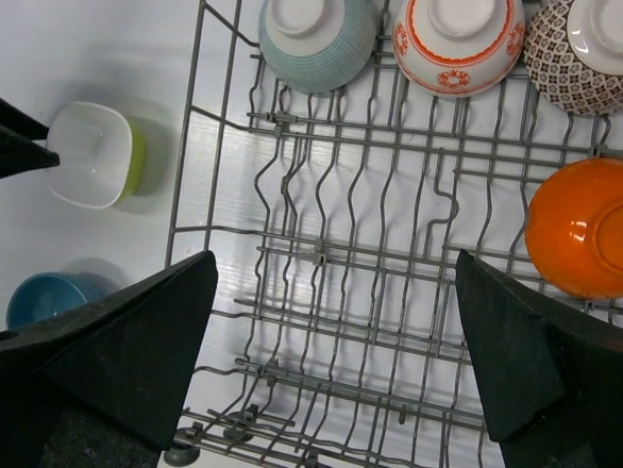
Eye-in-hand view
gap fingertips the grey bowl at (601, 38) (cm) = 27
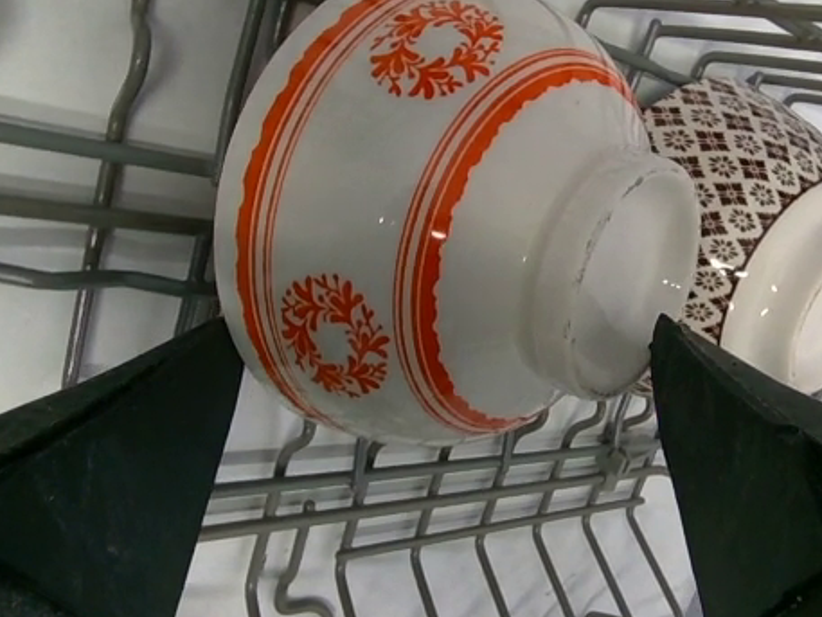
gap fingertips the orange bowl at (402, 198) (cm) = 4
